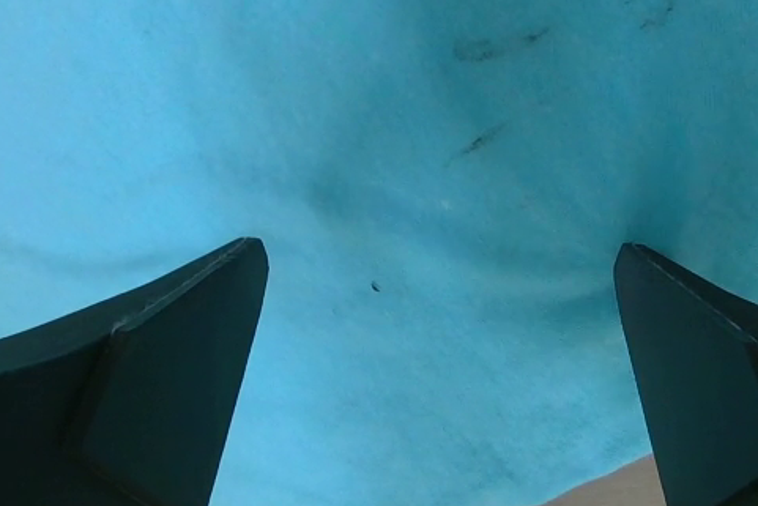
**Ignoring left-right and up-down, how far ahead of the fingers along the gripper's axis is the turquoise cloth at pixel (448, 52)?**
Close to 0.04 m.

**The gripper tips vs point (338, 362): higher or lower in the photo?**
The gripper tips are higher in the photo.

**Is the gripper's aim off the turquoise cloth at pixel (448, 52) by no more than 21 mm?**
No.

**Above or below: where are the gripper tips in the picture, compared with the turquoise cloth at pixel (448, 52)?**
The gripper tips appear below the turquoise cloth at pixel (448, 52) in the picture.

